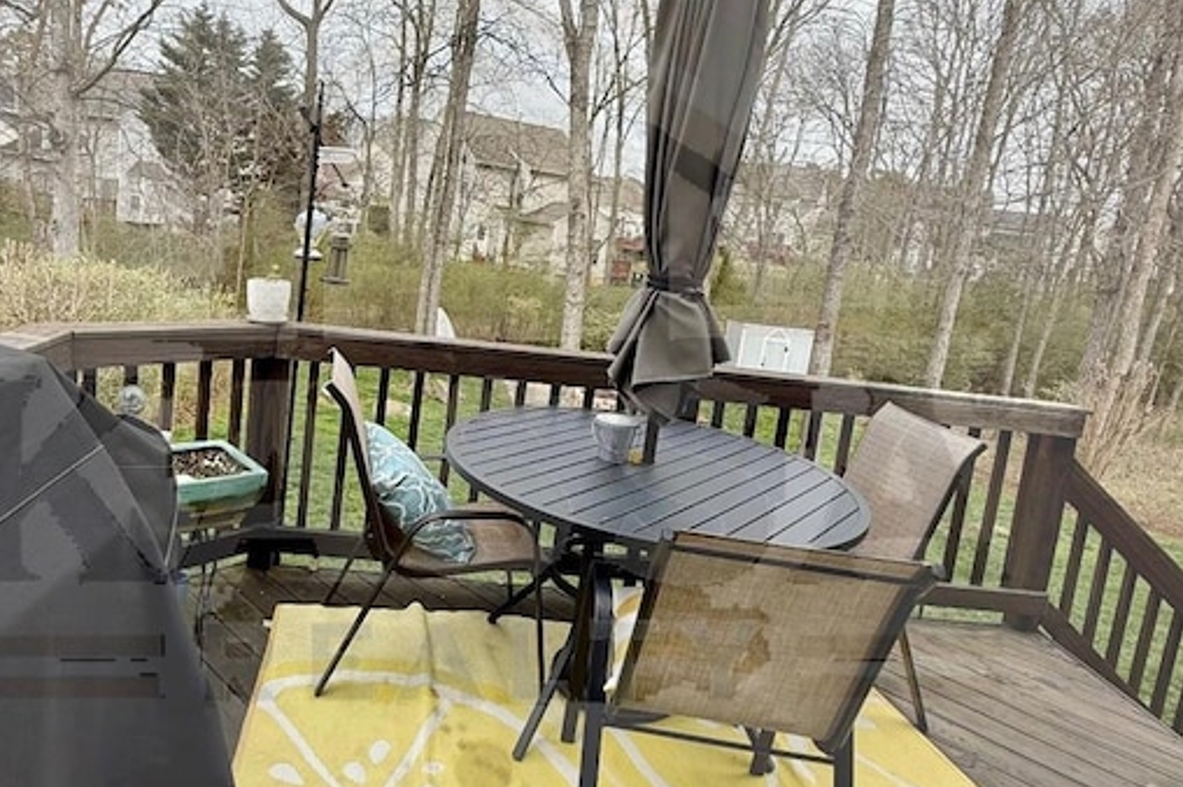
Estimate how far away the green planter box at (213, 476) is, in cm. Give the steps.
Edge pixels: (173, 476), (267, 476)
True size ≈ 30.7 cm
Size in the image = 267 − 173 = 94 px
Focal length ≈ 850 px
Depth = focal length × true size ÷ size in the image = 850 × 30.7 ÷ 94 = 277.6 cm
